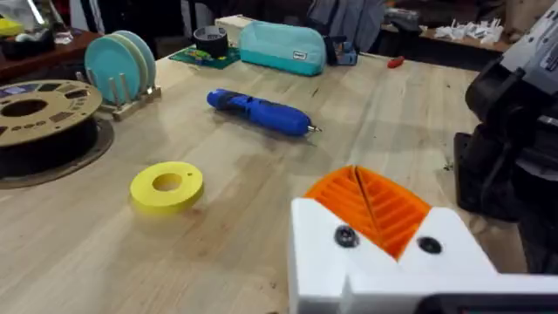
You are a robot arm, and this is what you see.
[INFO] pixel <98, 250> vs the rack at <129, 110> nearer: pixel <98, 250>
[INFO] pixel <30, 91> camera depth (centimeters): 48.7
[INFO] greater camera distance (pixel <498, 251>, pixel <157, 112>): pixel <157, 112>
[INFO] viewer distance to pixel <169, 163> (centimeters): 43.6
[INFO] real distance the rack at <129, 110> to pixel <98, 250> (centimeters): 30.6
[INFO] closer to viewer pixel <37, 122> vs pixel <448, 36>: pixel <37, 122>
